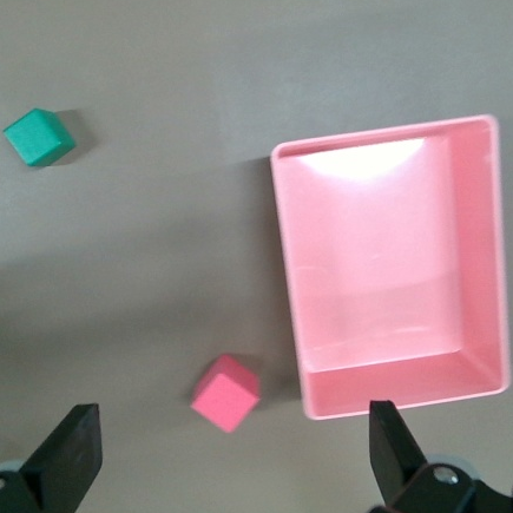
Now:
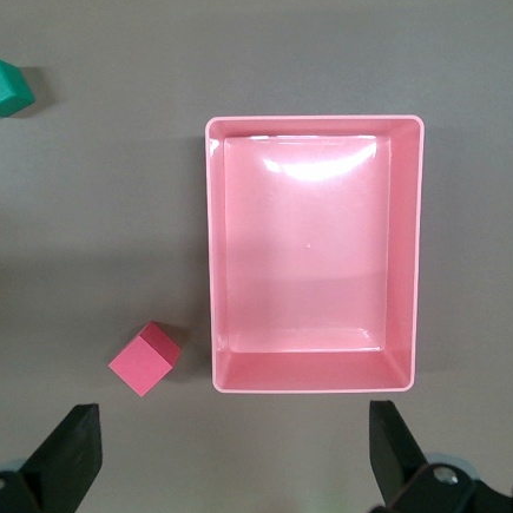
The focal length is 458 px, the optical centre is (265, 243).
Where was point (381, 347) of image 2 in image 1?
[459, 347]
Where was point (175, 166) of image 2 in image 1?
[231, 194]
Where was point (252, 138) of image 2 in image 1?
[309, 156]
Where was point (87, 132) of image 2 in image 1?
[136, 170]
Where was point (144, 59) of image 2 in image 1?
[186, 88]
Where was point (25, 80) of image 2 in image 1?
[64, 125]
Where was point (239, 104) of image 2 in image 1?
[290, 121]
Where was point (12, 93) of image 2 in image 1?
[57, 142]
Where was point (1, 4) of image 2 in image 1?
[30, 49]
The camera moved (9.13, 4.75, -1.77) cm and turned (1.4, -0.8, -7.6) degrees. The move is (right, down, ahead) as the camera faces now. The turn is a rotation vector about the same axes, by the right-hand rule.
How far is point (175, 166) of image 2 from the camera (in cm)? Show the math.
Same point in image 1: (231, 194)
Lens distortion: small
Without the rotation = (231, 194) rotated by (-1.4, 0.8, 7.6) degrees = (243, 202)
Disparity in x = 243 - 175 = 68 px
Pixels from centre = 243 - 265 = -22 px
Depth = (focal length * move right - pixels from centre * move ahead) / disparity = (458 * 9.13 - (-22) * (-1.77)) / 68 = (4181.54 - 38.94) / 68 = 4142.6 / 68 = 60.9 cm
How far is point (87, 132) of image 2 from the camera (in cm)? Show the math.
Same point in image 1: (136, 170)
Lens distortion: small
Without the rotation = (136, 170) rotated by (-1.4, 0.8, 7.6) degrees = (153, 166)
Disparity in x = 153 - 87 = 66 px
Pixels from centre = 153 - 265 = -112 px
Depth = (focal length * move right - pixels from centre * move ahead) / disparity = (458 * 9.13 - (-112) * (-1.77)) / 66 = (4181.54 - 198.24) / 66 = 3983.3 / 66 = 60.4 cm
